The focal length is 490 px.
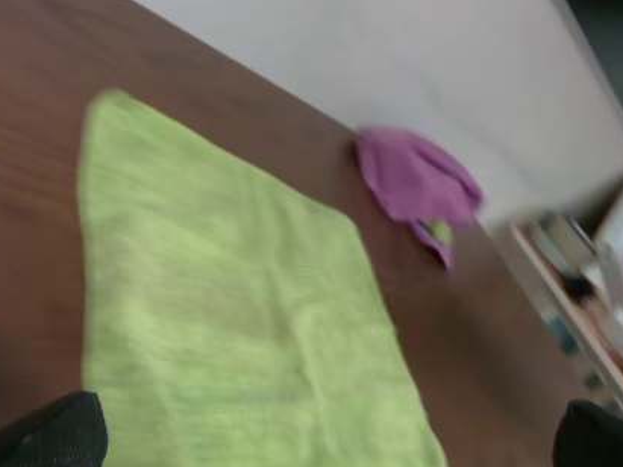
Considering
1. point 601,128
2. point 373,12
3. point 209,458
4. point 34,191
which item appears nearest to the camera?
point 209,458

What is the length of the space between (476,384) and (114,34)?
20.33 inches

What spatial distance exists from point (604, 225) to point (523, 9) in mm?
925

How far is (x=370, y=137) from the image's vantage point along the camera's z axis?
2.422 feet

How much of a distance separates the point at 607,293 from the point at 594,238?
237 mm

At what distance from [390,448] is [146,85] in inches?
14.49

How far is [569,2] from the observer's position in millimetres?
801

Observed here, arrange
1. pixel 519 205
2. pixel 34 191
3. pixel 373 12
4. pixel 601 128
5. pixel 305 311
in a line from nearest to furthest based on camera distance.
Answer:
1. pixel 34 191
2. pixel 305 311
3. pixel 373 12
4. pixel 601 128
5. pixel 519 205

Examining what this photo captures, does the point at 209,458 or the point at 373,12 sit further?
the point at 373,12

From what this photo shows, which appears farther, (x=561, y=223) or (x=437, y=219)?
(x=561, y=223)

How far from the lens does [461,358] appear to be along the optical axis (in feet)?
1.820

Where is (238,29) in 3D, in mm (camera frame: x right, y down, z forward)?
(-92, -259, 635)

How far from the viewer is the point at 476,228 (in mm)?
1012

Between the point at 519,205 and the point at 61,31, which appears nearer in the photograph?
the point at 61,31

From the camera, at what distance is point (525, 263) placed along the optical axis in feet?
4.277

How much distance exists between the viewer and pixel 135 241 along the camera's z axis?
31.6cm

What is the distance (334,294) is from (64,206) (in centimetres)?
23.6

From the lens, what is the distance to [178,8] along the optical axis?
1.927ft

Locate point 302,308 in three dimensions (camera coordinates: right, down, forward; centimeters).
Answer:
(-0.7, 6.0, 39.6)

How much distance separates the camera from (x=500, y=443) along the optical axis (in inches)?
19.38

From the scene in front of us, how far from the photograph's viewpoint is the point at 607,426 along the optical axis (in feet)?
0.254

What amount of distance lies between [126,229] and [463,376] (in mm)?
386

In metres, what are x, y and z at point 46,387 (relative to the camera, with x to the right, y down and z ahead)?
(-0.119, 0.069, 0.222)
